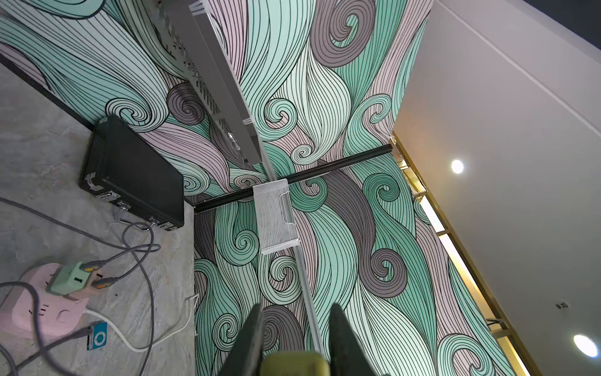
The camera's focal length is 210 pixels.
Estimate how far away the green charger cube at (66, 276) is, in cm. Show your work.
Real size ≈ 4.7 cm
Endpoints: (63, 266), (72, 292)
Size in pixels = √((72 − 63)² + (292 − 266)²) = 28 px
Distance from the camera = focal length × real size ÷ size in pixels = 210 × 4.7 ÷ 28 = 35.2 cm
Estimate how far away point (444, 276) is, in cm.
74.5
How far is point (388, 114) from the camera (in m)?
0.829
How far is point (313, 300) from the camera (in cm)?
77.1
